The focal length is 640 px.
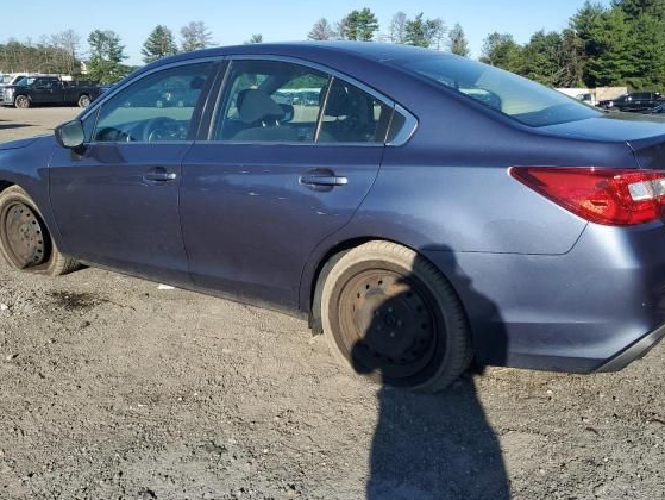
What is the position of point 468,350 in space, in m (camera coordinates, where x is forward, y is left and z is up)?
(2.93, -0.62, -0.46)

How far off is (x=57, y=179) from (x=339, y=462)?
9.38 feet

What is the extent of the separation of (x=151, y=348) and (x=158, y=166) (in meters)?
1.05

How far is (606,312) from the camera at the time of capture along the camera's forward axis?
2552 millimetres

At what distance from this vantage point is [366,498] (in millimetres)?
2384

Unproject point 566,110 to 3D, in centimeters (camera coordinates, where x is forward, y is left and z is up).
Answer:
(334, -123, 73)

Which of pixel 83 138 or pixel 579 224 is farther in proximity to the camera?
pixel 83 138

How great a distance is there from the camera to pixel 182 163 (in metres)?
3.59

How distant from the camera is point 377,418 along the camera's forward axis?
292cm

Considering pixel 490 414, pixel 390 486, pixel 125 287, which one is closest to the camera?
pixel 390 486

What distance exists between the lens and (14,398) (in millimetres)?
3150

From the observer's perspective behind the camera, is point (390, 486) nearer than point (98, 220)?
Yes

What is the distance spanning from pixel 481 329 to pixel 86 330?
2.47 metres

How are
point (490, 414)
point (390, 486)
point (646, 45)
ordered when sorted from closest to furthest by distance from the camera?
point (390, 486), point (490, 414), point (646, 45)

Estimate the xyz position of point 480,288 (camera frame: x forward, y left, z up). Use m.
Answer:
(2.73, -0.63, -0.16)

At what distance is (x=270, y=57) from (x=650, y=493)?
8.92 ft

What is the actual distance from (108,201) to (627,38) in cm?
7940

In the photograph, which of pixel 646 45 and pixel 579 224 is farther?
pixel 646 45

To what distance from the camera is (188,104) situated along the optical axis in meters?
3.77

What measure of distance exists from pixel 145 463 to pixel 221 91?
203cm

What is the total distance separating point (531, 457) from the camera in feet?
8.56

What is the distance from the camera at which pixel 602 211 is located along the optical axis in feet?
8.14

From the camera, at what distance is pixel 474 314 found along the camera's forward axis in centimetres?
279
